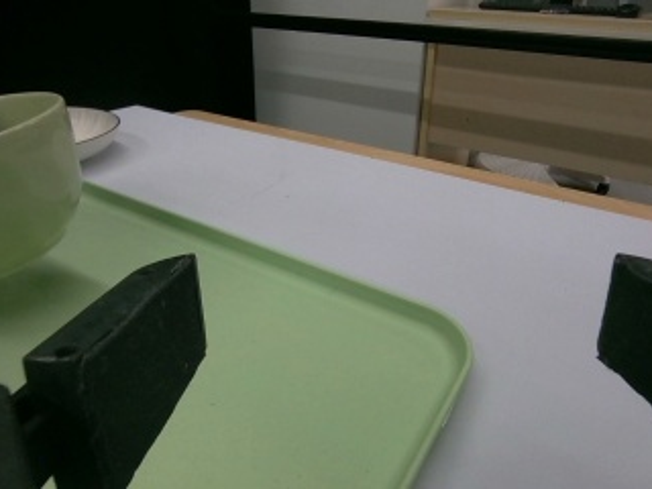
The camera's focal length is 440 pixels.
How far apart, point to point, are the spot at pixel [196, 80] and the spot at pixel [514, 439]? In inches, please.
46.9 inches
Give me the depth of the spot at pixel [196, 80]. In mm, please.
1173 millimeters
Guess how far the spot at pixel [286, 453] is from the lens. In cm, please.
17.0 centimeters
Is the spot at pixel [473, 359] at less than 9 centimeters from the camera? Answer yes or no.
no
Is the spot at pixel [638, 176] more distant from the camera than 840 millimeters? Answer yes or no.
yes
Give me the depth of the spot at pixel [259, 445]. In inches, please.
6.9 inches
